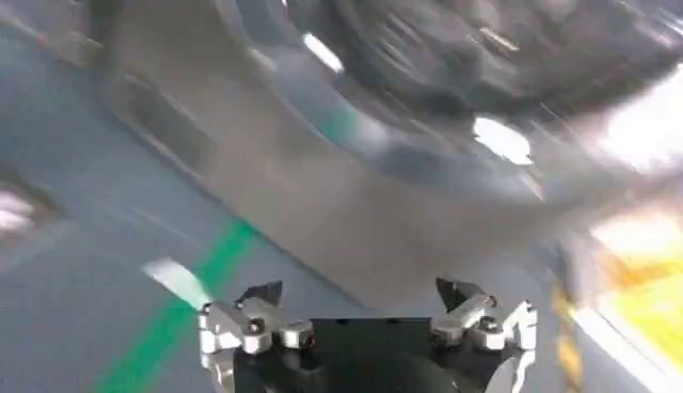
Q: What's the z-distance of the dark floor at x=86, y=246 from the camera? Answer in centimeters. Write "None" for anything that's not in the picture.
A: About 52.2 centimeters.
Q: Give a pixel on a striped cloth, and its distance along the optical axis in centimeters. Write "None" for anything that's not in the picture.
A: None
Q: Please tell me the depth of the point at x=234, y=289 as seen from the camera. Answer in centimeters.
A: About 61.9 centimeters.
